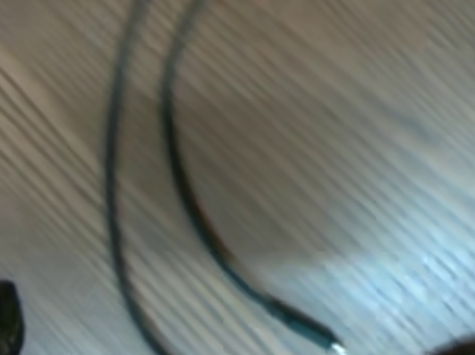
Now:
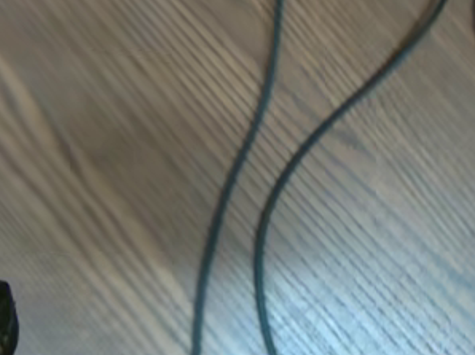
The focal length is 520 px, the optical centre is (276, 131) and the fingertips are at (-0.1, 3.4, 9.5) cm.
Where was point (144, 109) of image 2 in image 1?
out of view
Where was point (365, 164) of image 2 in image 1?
out of view
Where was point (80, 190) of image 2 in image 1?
out of view
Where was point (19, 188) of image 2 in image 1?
out of view
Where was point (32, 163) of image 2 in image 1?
out of view
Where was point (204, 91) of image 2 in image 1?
out of view
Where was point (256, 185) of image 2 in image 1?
[156, 33]
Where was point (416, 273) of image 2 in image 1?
[343, 110]
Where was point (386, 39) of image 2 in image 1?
out of view
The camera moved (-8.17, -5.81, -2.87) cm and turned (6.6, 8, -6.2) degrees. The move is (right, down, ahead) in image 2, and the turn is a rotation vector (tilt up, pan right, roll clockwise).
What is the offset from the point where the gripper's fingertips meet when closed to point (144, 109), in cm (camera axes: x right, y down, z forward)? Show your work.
In image 1: out of view, so can't triangulate
Depth by eye ≈ 28.3 cm
Right of the camera = (x − centre x) × depth / focal length = (144 − 276) × 28.3 / 520 = -7.2 cm
Down from the camera = (y − centre y) × depth / focal length = (109 − 131) × 28.3 / 520 = -1.2 cm
From the fingertips = (right, down, depth) − fingertips = (-7.2, -1.2, 28.3) − (-0.1, 3.4, 9.5) = (-7.1, -4.6, 18.8) cm
Would the fingertips close on that exact spot? no
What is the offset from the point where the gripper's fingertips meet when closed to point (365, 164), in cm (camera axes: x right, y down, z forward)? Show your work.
In image 1: out of view, so can't triangulate
Depth by eye ≈ 29.4 cm
Right of the camera = (x − centre x) × depth / focal length = (365 − 276) × 29.4 / 520 = 5.0 cm
Down from the camera = (y − centre y) × depth / focal length = (164 − 131) × 29.4 / 520 = 1.9 cm
From the fingertips = (right, down, depth) − fingertips = (5.0, 1.9, 29.4) − (-0.1, 3.4, 9.5) = (5.1, -1.5, 19.9) cm
Would the fingertips close on that exact spot? no
